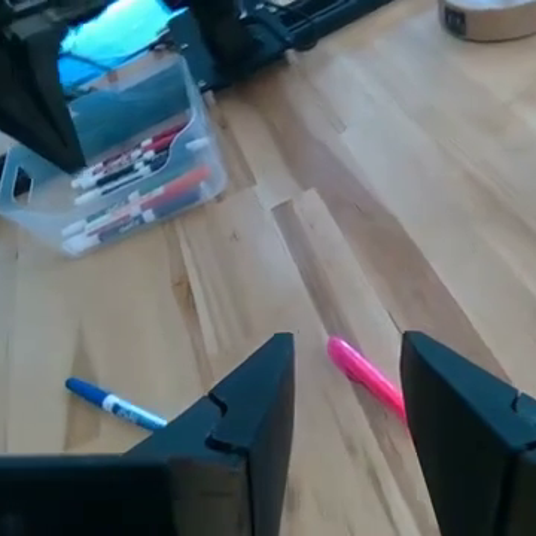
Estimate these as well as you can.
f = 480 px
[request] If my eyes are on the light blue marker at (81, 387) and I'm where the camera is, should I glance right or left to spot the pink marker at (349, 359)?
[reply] right
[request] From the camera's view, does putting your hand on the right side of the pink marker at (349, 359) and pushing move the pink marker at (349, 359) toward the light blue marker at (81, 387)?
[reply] yes
